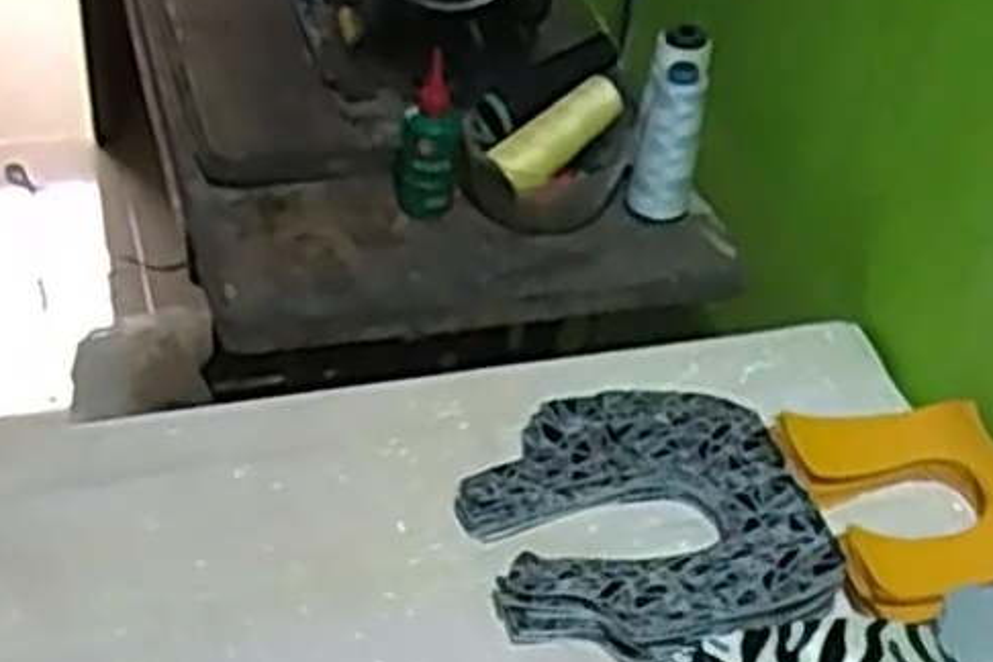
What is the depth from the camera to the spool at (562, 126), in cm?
104.3
